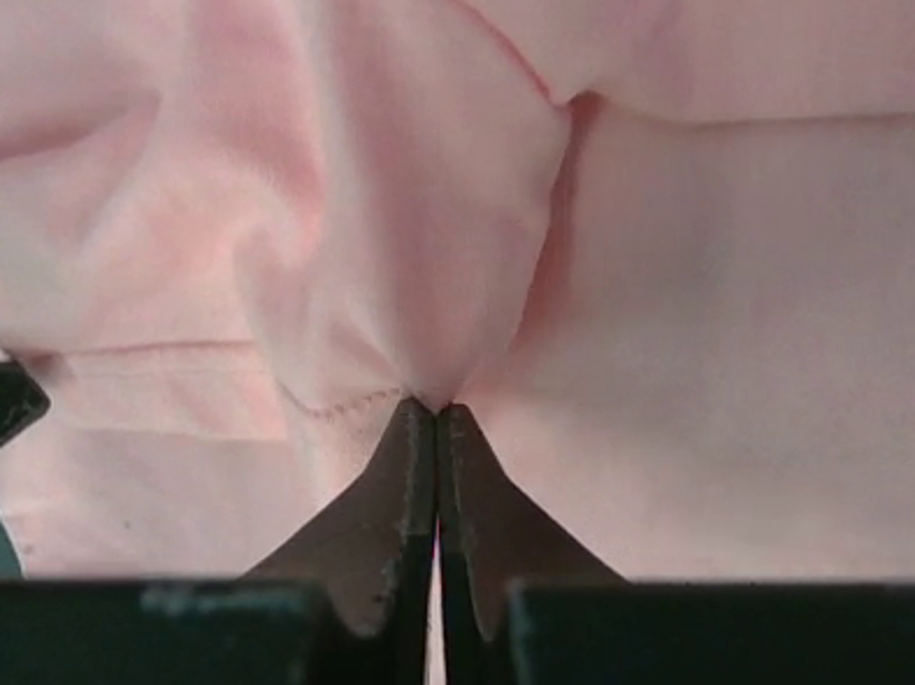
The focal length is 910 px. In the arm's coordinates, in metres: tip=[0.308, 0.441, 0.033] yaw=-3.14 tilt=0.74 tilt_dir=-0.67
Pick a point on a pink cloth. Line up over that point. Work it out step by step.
Pink cloth: pixel (686, 105)
Where the gripper would land: (491, 383)
Offset right in the picture ~ 0.031 m
Offset up in the picture ~ 0.054 m
Picture right, in the arm's axes = (cos(yaw), sin(yaw)) = (cos(-3.14), sin(-3.14)) = (-1.000, -0.002)
Picture up, in the arm's axes = (-sin(yaw), cos(yaw)) = (0.002, -1.000)
Move = offset right * picture right + offset up * picture up = 0.031 * (-1.000, -0.002) + 0.054 * (0.002, -1.000) = (-0.031, -0.054) m
New position = tip + move = (0.308, 0.441) + (-0.031, -0.054) = (0.277, 0.387) m
Length of the move = sqrt((-0.031)**2 + (-0.054)**2) = 0.062 m
Lined up before moving (within 0.02 m)? 0.062 >= 0.02, so no
